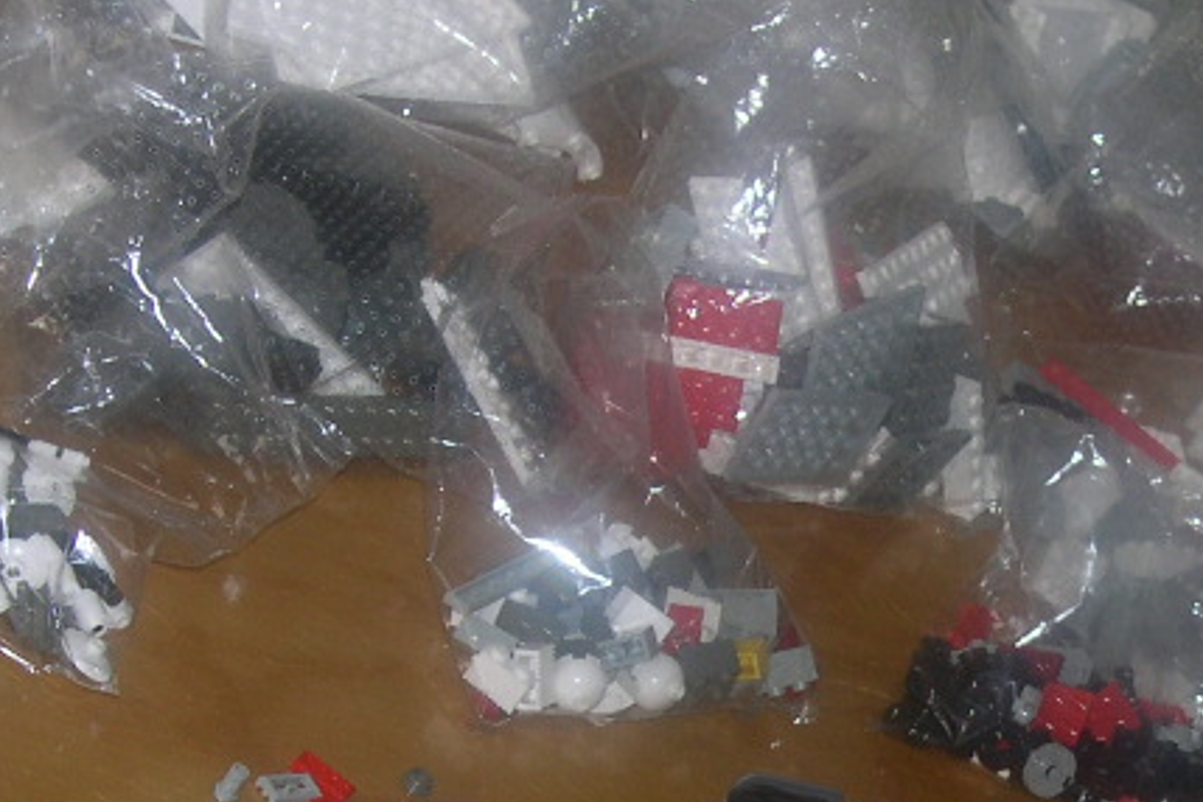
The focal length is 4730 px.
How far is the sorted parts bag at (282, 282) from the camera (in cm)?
126.0
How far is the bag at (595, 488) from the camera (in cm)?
130.8
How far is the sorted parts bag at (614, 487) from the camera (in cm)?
130.8
